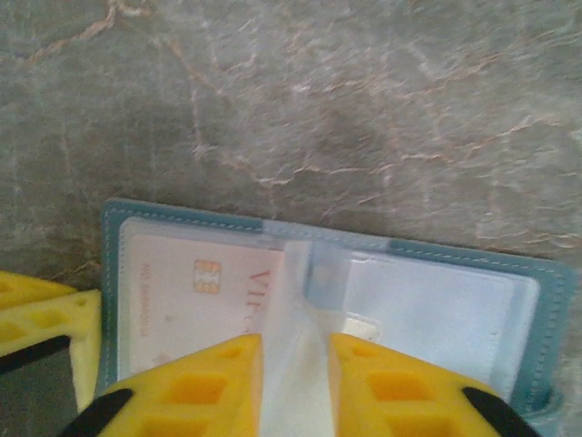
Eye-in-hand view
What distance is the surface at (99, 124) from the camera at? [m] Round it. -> 0.12 meters.
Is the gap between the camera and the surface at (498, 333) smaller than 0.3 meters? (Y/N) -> Y.
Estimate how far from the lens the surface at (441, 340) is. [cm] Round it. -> 12 centimeters.
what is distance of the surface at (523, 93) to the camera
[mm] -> 106 millimeters.
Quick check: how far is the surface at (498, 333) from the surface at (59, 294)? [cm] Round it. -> 15 centimeters.
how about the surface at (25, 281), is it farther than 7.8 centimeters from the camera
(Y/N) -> Y.
